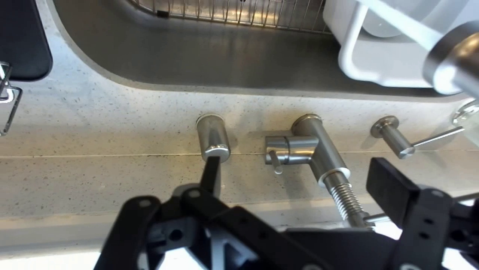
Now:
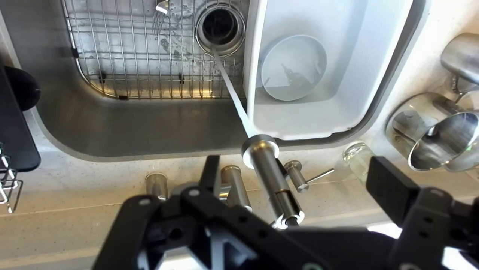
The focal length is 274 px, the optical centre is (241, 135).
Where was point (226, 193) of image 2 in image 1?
[310, 151]
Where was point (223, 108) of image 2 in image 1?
[290, 42]
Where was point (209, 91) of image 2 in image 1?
[273, 17]
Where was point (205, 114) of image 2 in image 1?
[268, 46]
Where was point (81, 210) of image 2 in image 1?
[105, 158]
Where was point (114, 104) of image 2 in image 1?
[150, 21]
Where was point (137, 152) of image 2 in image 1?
[189, 81]
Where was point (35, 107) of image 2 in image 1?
out of view
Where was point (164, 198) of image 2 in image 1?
[227, 149]
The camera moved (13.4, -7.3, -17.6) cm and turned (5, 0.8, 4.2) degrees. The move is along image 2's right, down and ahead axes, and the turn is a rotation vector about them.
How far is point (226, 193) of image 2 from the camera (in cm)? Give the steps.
In image 1: (310, 151)
Lens distortion: small
With the camera's turn undone = (310, 151) rotated by (-5, -0.8, -4.2) degrees = (308, 170)
Shift in x = 308 − 226 = 82 px
Pixels from centre = 308 − 241 = 67 px
Depth = (focal length × move right − pixels from centre × move ahead) ÷ shift = (274 × 13.4 − 67 × (-17.6)) ÷ 82 = (3671.6 − (-1179.2)) ÷ 82 = 4850.8 ÷ 82 = 59.2 cm
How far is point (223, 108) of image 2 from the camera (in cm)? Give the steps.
In image 1: (290, 42)
Lens distortion: small
With the camera's turn undone = (290, 42) rotated by (-5, -0.8, -4.2) degrees = (279, 65)
Shift in x = 279 − 223 = 56 px
Pixels from centre = 279 − 241 = 38 px
Depth = (focal length × move right − pixels from centre × move ahead) ÷ shift = (274 × 13.4 − 38 × (-17.6)) ÷ 56 = (3671.6 − (-668.8)) ÷ 56 = 4340.4 ÷ 56 = 77.5 cm
